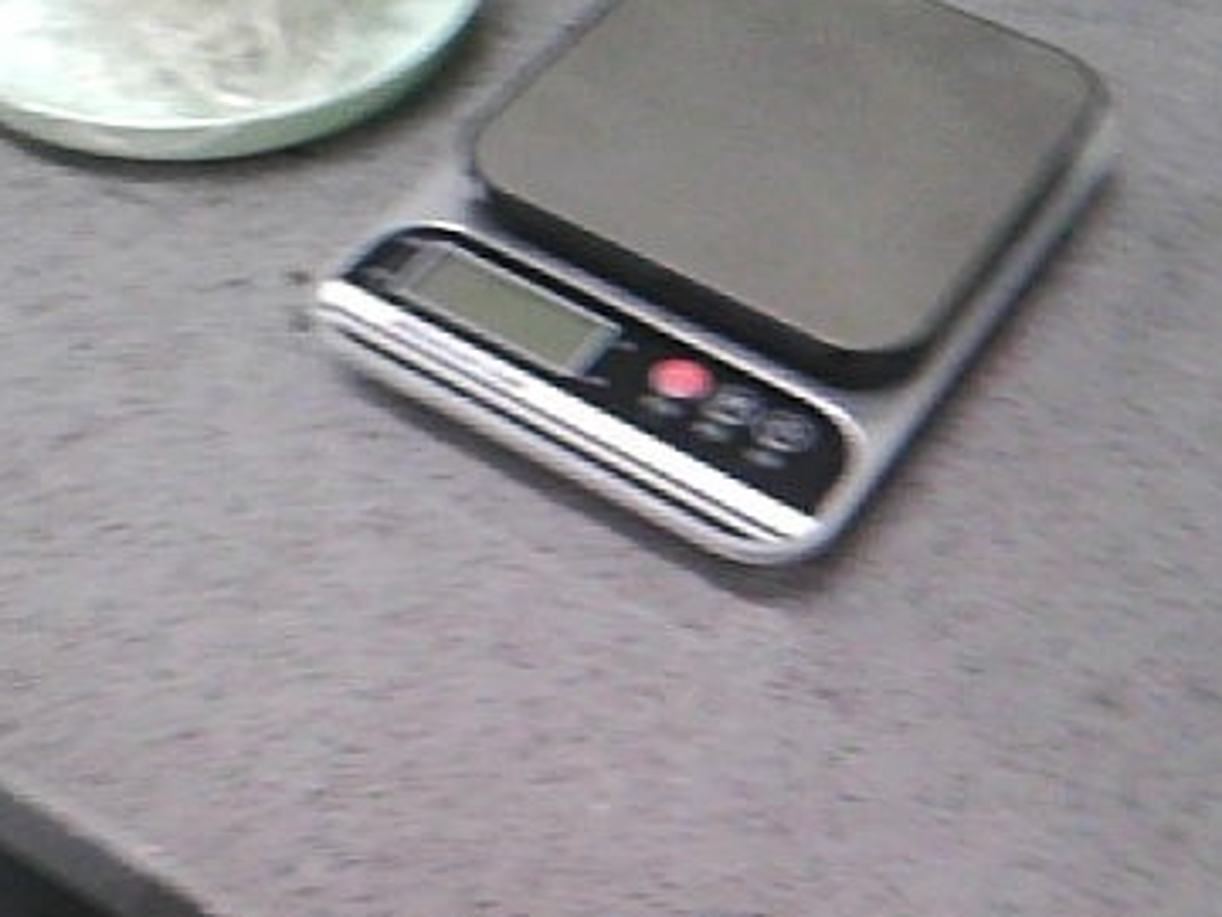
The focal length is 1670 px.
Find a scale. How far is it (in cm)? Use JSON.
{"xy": [707, 266], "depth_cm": 41.4}
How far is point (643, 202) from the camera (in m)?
0.428
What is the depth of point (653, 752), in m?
0.372
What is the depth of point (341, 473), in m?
0.416
